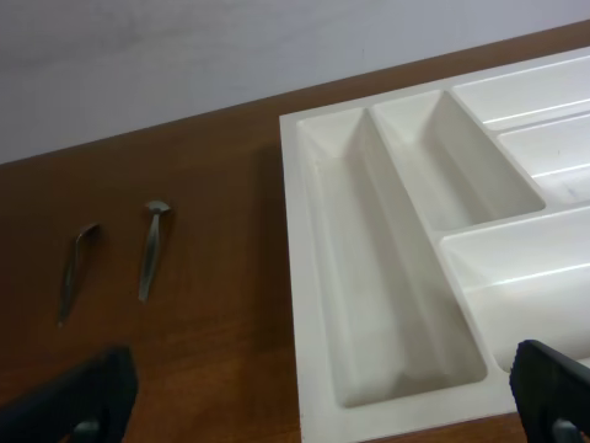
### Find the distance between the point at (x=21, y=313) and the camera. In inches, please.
about 14.4 in

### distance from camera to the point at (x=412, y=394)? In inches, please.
about 9.2 in

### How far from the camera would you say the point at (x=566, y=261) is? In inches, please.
about 10.4 in

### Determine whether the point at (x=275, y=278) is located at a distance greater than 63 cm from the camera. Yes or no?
no

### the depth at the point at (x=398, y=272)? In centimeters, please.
about 30.6 cm

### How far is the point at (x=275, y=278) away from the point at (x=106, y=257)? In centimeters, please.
about 18.3 cm

